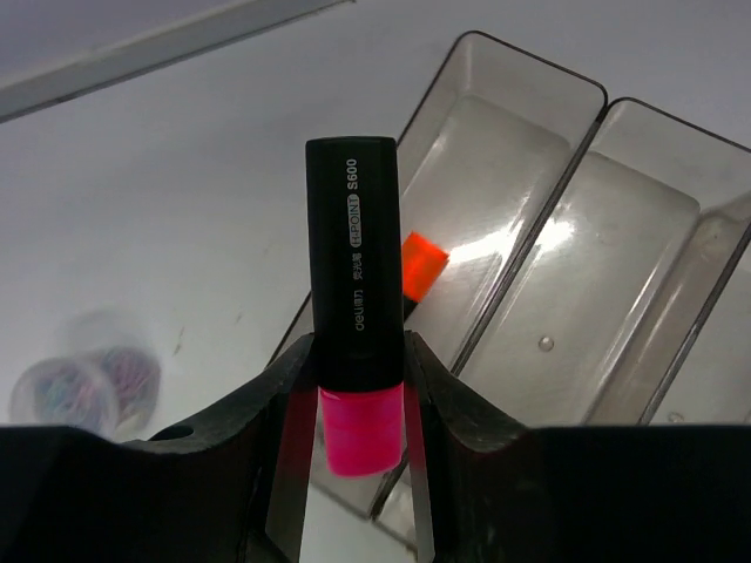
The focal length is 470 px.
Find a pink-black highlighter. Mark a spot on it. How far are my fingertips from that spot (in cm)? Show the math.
Where the fingertips would meet: at (361, 345), depth ≈ 14.9 cm
Pink-black highlighter: at (353, 178), depth ≈ 12.4 cm
Ahead = object depth − fingertip depth = 12.4 − 14.9 = -2.5 cm
Right of the fingertips ≈ -0.1 cm
Down from the fingertips ≈ -4.8 cm
Total distance = √(ahead² + right² + down²) = √((-2.5)² + (-0.1)² + (-4.8)²) = 5.4 cm
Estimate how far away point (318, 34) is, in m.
0.310
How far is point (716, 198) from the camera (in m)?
0.251
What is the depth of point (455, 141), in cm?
28.4
